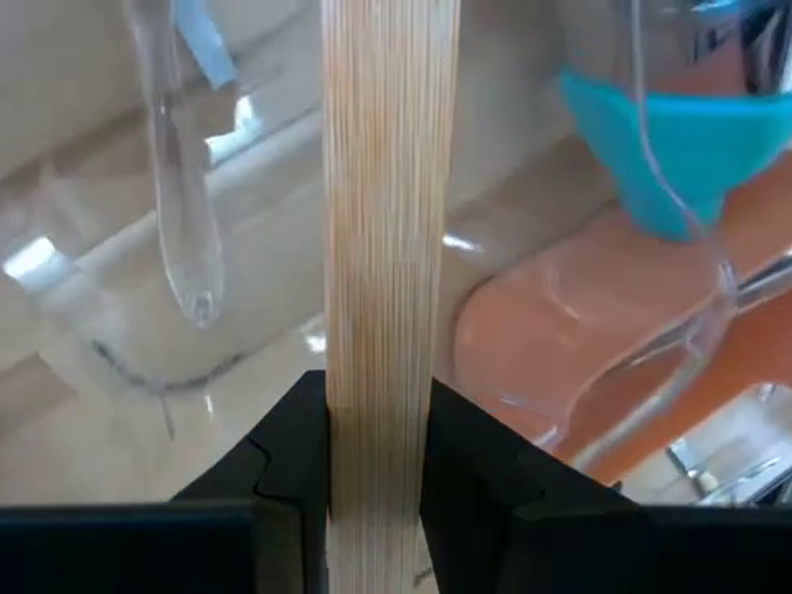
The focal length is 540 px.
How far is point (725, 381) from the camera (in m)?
0.298
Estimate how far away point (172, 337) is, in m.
0.196
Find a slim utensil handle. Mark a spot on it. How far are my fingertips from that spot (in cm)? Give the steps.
Where the fingertips would meet: at (369, 395), depth ≈ 11.0 cm
Slim utensil handle: at (388, 248), depth ≈ 7.3 cm
Ahead = object depth - fingertip depth = 7.3 - 11.0 = -3.7 cm
Right of the fingertips ≈ -0.1 cm
Down from the fingertips ≈ -2.6 cm
Distance = sqrt(ahead^2 + right^2 + down^2) = sqrt((-3.7)^2 + (-0.1)^2 + (-2.6)^2) = 4.5 cm
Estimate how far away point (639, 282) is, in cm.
19.8
